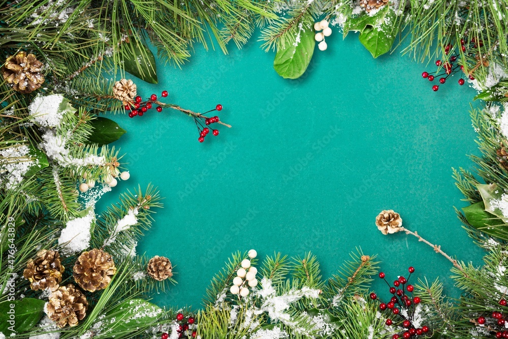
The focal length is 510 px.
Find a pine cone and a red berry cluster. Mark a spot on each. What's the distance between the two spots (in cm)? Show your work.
Pine cone: pixel (66, 306), depth ≈ 57.8 cm
Red berry cluster: pixel (402, 304), depth ≈ 67.3 cm
Gap in the image plane ≈ 40.6 cm
Depth gap = 67.3 − 57.8 = 9.5 cm
Straight-line distance = √(gap in the image plane² + depth gap²) = √(40.6² + 9.5²) = 41.7 cm
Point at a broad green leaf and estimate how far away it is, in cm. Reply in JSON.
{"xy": [130, 317], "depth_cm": 60.4}
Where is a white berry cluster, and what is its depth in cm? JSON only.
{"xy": [106, 179], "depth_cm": 64.3}
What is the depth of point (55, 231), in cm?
62.1
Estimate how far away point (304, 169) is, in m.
0.71
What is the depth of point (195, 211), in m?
0.71
